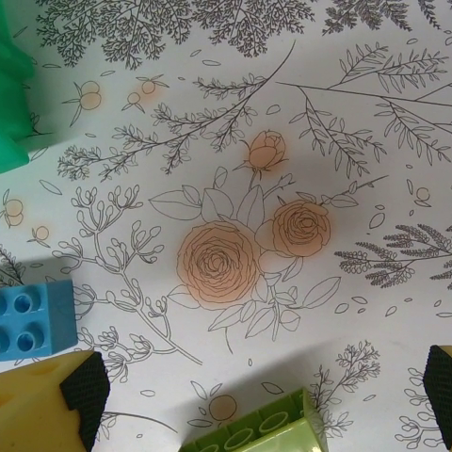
Query: A bar sliding in from the right side of the image would reach which one last, the blue lego located at (21,322) or the green lego located at (289,424)?
Result: the blue lego
Query: Would rotating the camera to the left push the blue lego located at (21,322) further from the centre of view?
Result: no
